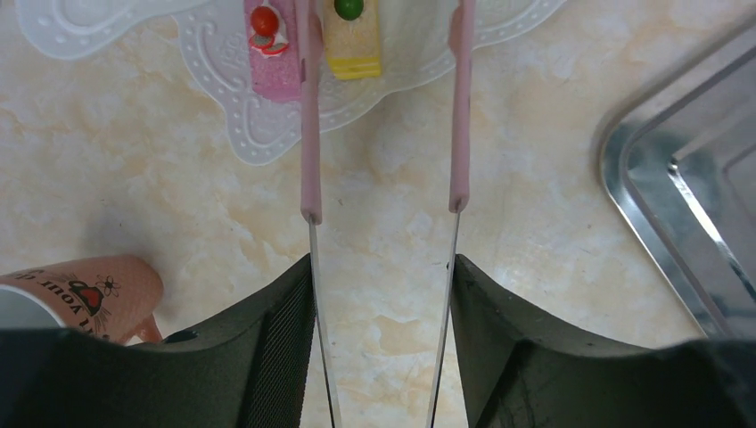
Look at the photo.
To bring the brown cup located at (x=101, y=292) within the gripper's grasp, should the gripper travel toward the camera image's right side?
no
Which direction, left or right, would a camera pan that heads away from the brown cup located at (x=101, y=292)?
right
